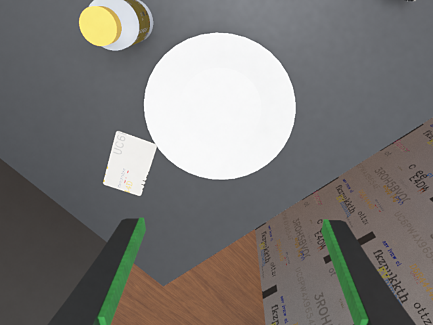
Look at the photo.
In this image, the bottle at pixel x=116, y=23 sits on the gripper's left.
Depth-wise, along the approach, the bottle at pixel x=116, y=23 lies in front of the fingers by 0.193 m.
